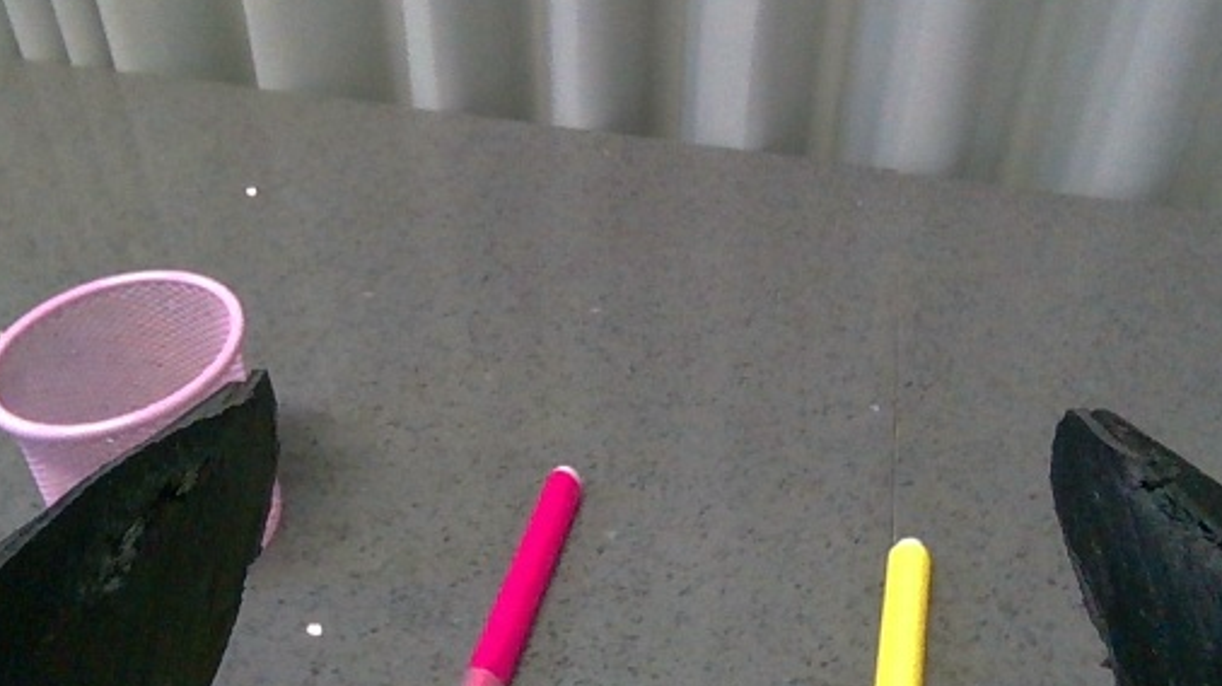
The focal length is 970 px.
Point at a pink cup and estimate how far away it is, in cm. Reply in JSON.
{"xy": [119, 353], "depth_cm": 38.5}
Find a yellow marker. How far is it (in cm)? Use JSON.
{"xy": [909, 571], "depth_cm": 36.1}
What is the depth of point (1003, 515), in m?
0.396
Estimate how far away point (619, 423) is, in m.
0.443
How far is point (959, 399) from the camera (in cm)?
45.6
